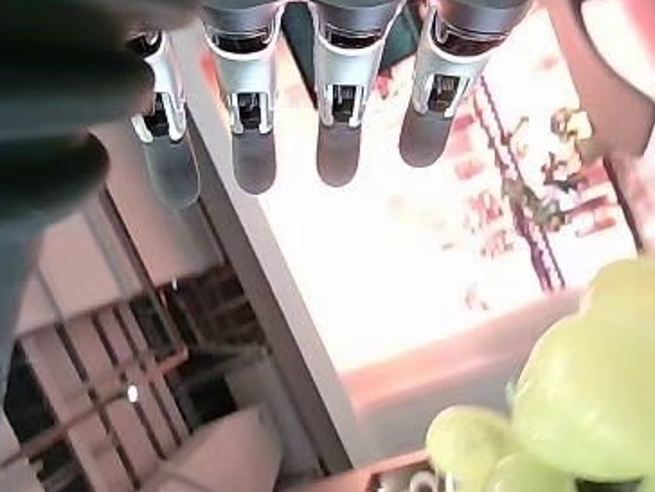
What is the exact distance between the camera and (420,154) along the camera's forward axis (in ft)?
0.649

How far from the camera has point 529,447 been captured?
92 millimetres

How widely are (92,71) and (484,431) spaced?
9.1 centimetres

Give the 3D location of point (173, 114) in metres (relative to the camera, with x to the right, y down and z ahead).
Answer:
(-0.041, -0.034, 0.157)

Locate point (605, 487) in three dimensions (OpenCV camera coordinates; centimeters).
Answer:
(4.5, 3.9, 8.9)

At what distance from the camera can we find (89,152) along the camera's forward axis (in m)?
0.065

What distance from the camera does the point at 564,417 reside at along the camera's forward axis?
86 millimetres

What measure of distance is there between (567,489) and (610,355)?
0.023m

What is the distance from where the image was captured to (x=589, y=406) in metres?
0.084

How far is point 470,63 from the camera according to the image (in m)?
0.153

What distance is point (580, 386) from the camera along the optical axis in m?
0.085

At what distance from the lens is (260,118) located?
0.178 metres

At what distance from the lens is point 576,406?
0.278ft

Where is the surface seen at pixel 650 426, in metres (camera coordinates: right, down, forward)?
(0.046, 0.026, 0.081)
